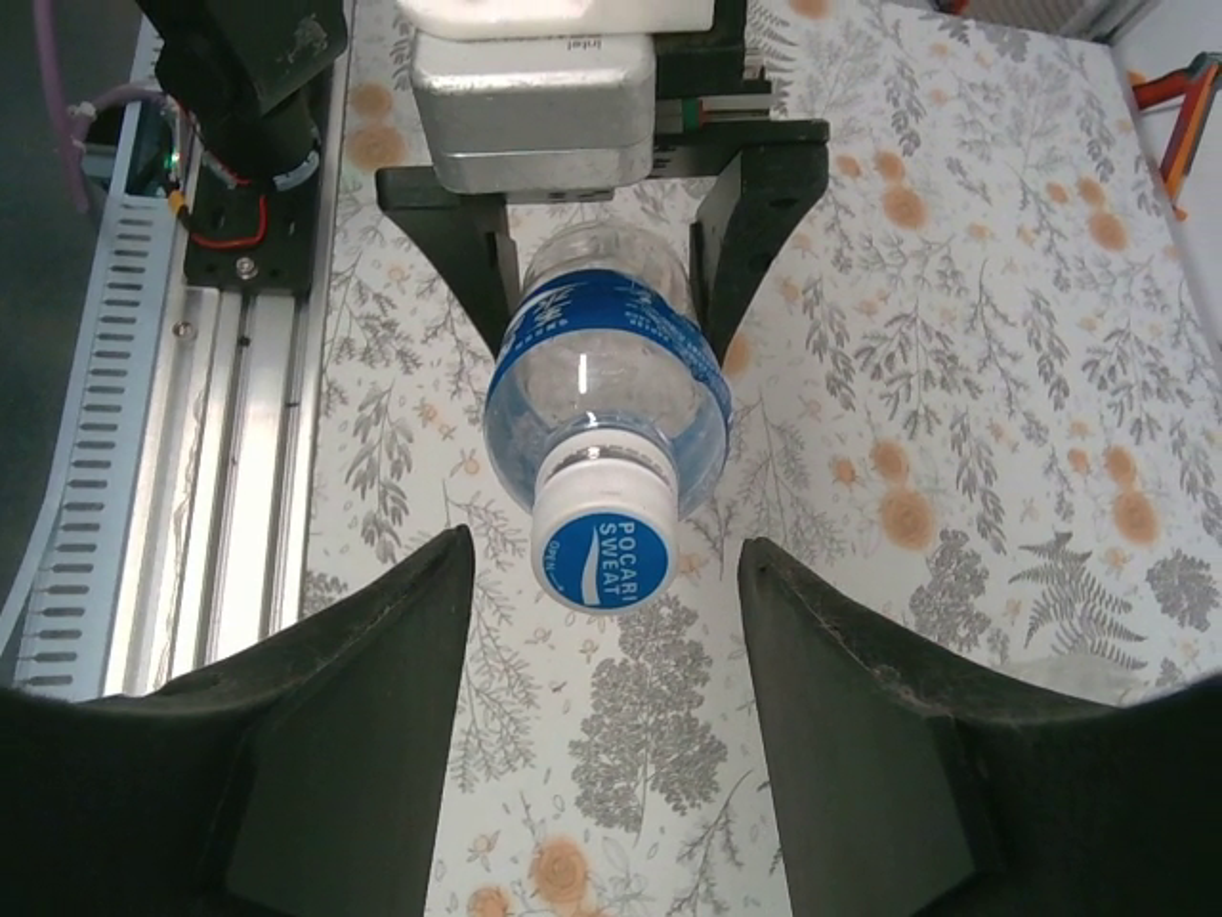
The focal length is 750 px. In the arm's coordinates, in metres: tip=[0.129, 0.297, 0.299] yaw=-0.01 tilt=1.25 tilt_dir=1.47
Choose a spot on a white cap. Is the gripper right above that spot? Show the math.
White cap: pixel (604, 535)
Going straight down, the gripper lands at: (605, 552)
Gap right in the image ≈ -0.002 m
Gap up in the image ≈ 0.000 m
Image right, in the arm's axes = (cos(yaw), sin(yaw)) = (cos(-0.01), sin(-0.01)) = (1.000, -0.010)
Image up, in the arm's axes = (-sin(yaw), cos(yaw)) = (0.010, 1.000)
Move = gap right · image right + gap up · image up = -0.002 · (1.000, -0.010) + 0.000 · (0.010, 1.000) = (-0.002, 0.000) m
Goal = tip + move = (0.129, 0.297) + (-0.002, 0.000) = (0.127, 0.297) m
Length of the move = √((-0.002)² + 0.000²) = 0.002 m
Lined up (within 0.02 m)? 0.002 < 0.02, so yes
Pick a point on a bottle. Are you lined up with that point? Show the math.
Bottle: pixel (608, 392)
Going straight down, the gripper lands at: (605, 552)
Gap right in the image ≈ 0.001 m
Gap up in the image ≈ 0.035 m
Image right, in the arm's axes = (cos(yaw), sin(yaw)) = (cos(-0.01), sin(-0.01)) = (1.000, -0.010)
Image up, in the arm's axes = (-sin(yaw), cos(yaw)) = (0.010, 1.000)
Move = gap right · image right + gap up · image up = 0.001 · (1.000, -0.010) + 0.035 · (0.010, 1.000) = (0.001, 0.035) m
Goal = tip + move = (0.129, 0.297) + (0.001, 0.035) = (0.130, 0.332) m
Length of the move = √(0.001² + 0.035²) = 0.035 m
Lined up (within 0.02 m)? 0.035 ≥ 0.02, so no
